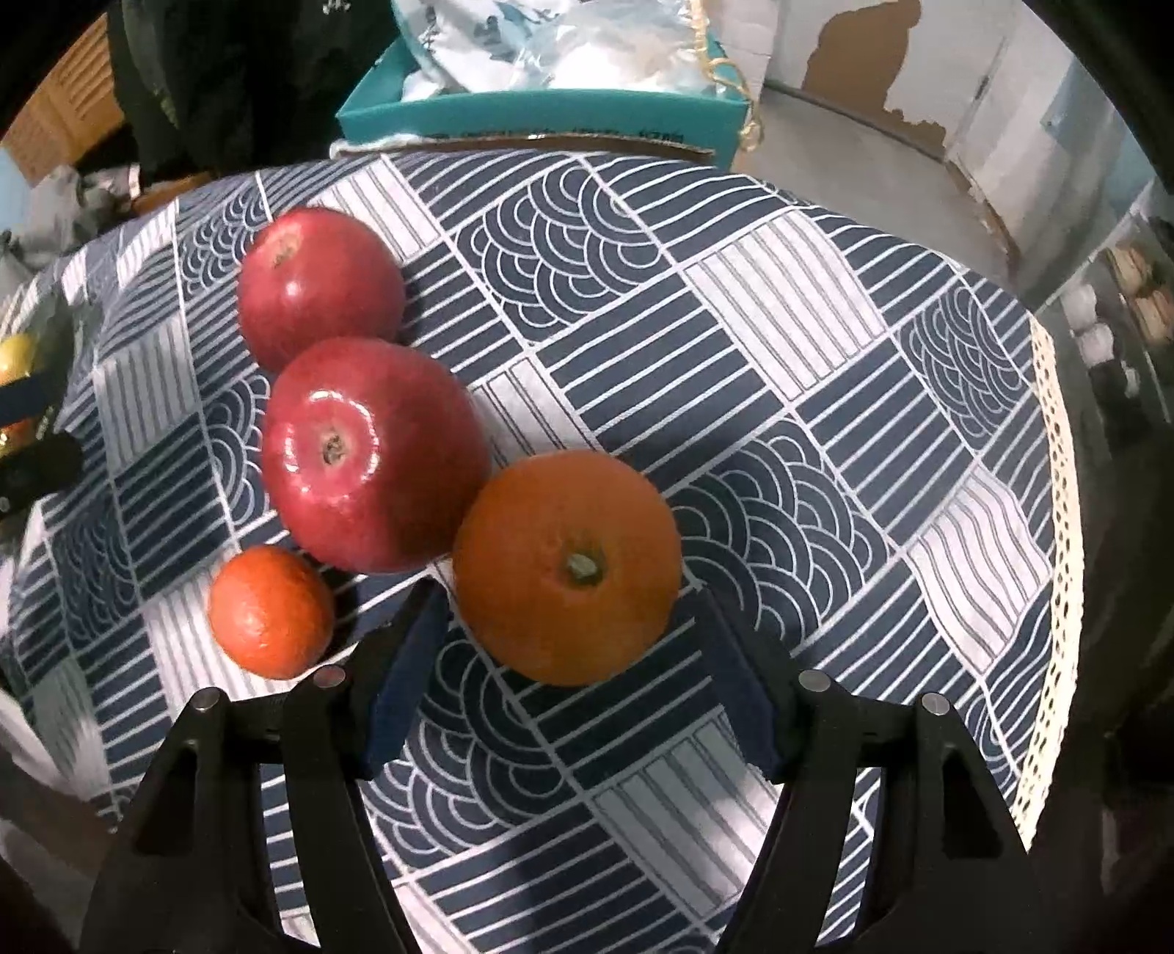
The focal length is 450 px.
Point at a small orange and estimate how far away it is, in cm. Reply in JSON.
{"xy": [569, 544], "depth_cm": 9.9}
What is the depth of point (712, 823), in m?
0.118
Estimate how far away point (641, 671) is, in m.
0.139
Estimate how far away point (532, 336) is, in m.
0.175
